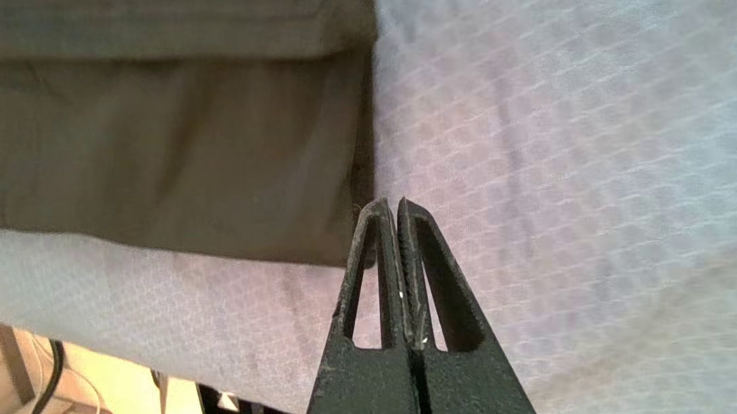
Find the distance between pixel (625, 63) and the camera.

13.0 cm

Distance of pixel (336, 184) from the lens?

17.1 cm

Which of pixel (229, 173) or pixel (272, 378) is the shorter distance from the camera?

pixel (229, 173)

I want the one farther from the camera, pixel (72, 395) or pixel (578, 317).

pixel (72, 395)

